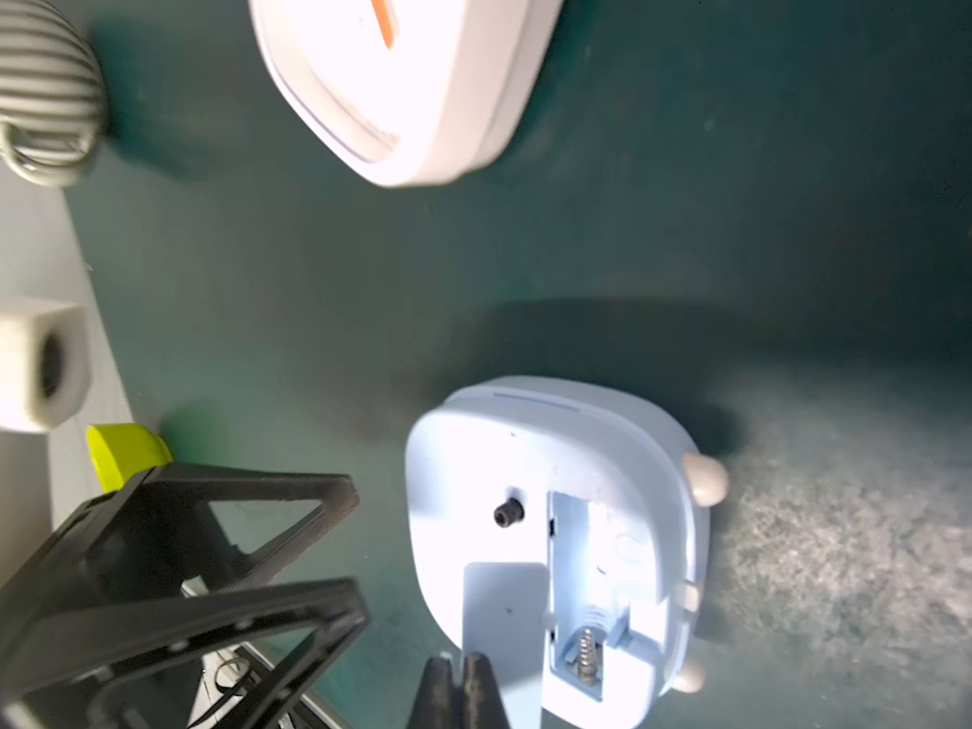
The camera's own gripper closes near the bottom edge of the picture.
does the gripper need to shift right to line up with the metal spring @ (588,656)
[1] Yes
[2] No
1
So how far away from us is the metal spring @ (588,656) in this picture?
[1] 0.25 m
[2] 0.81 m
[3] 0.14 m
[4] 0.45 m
3
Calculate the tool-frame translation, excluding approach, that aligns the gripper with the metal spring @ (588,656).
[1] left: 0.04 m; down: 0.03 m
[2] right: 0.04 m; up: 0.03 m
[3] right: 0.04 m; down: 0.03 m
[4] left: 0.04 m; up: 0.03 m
3
